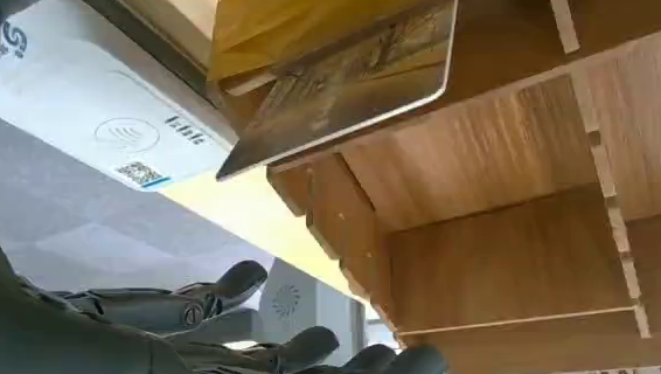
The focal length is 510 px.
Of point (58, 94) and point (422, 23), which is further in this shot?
point (58, 94)

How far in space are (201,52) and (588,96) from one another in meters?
0.175

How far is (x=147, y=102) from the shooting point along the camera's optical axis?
0.762 feet

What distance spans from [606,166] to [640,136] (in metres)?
0.058

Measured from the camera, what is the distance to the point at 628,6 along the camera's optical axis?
13.6cm

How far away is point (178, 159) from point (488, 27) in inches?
7.04

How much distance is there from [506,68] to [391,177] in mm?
97

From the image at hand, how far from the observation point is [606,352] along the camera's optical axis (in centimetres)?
21.0

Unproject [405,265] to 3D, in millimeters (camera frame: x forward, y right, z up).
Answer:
(248, 37, -39)

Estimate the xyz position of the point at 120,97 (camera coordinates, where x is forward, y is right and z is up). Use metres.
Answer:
(0.230, -0.096, 0.040)

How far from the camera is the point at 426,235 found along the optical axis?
250mm

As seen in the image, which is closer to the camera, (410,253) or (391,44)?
(391,44)

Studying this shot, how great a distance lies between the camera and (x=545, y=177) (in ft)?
0.728

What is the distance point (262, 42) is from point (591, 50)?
9.4cm

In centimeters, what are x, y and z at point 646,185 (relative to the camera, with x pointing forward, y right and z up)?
(21.6, 13.3, 0.0)

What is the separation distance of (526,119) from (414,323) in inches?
3.97

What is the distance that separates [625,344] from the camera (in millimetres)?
208

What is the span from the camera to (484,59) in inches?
6.08

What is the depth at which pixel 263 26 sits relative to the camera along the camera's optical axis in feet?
0.540

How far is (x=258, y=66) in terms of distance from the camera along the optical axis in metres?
0.160

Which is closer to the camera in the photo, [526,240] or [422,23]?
[422,23]
